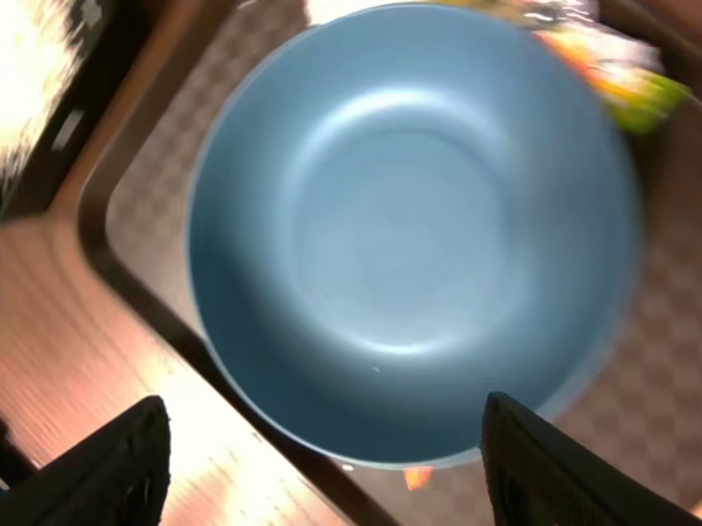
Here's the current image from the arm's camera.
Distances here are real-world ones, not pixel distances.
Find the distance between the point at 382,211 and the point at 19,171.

8.6 inches

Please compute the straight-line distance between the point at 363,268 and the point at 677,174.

6.4 inches

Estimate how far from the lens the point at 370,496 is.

11.4 inches

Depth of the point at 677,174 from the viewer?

9.6 inches

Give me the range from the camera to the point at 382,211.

10.4 inches

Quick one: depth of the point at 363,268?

10.7 inches

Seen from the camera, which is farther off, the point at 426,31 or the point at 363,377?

the point at 363,377

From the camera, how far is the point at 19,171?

10.6 inches

